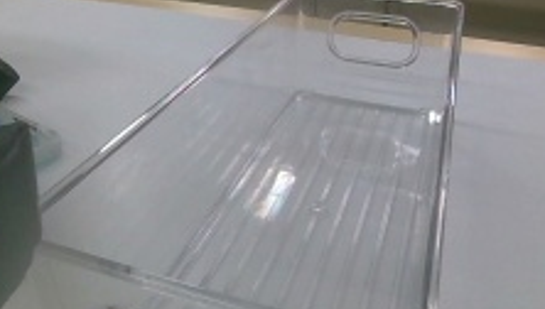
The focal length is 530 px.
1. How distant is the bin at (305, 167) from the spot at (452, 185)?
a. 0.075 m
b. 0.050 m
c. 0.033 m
a.
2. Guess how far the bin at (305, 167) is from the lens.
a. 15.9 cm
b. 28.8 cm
b.
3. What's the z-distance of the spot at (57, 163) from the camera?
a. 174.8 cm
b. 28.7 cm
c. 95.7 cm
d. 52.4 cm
b.
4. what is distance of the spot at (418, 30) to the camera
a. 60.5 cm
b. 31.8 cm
b.
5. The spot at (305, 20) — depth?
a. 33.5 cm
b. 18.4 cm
a.
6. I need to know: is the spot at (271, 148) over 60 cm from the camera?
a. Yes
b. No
b.
